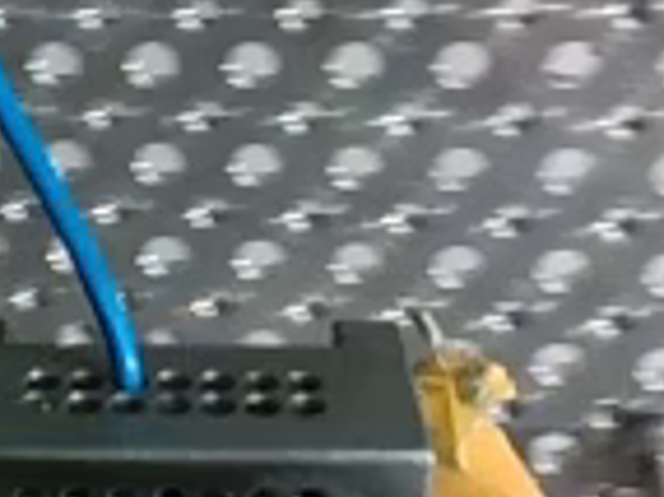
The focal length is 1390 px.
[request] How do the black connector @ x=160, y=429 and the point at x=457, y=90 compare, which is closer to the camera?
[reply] Closer: the black connector @ x=160, y=429
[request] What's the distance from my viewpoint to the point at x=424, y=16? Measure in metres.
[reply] Close to 0.267 m.
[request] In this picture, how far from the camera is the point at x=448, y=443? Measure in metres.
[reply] Maybe 0.139 m.
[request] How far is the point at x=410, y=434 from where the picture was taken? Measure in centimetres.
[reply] 12.9 cm.
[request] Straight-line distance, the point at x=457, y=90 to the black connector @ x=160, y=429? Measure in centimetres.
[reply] Roughly 15.7 cm in a straight line.
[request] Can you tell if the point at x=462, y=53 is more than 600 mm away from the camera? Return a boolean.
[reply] False
